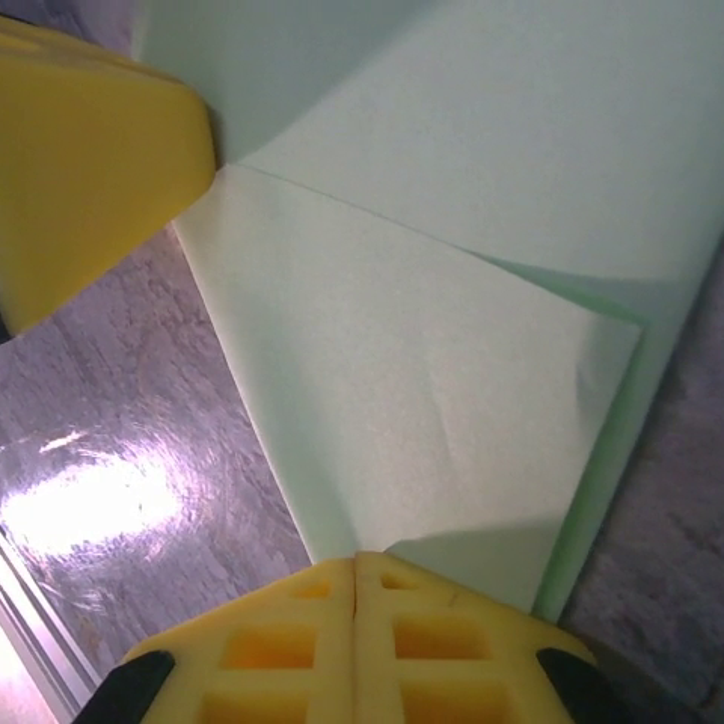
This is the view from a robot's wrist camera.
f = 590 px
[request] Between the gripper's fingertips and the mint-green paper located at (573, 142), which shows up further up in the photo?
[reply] the mint-green paper located at (573, 142)
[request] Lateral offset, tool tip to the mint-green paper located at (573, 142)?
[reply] 0.021 m right
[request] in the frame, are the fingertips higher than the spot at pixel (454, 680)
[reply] yes
